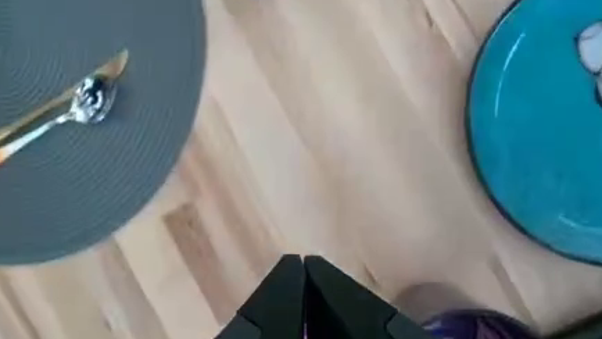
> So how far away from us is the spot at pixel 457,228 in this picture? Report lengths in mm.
around 347 millimeters
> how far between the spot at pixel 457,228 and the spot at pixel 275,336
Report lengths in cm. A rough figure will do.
around 31 centimeters
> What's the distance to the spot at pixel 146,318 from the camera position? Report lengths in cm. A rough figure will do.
around 36 centimeters
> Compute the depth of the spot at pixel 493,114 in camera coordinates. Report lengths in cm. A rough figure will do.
around 33 centimeters
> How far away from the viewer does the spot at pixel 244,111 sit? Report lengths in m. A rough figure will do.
around 0.36 meters
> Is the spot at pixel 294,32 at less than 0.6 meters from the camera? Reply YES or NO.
YES
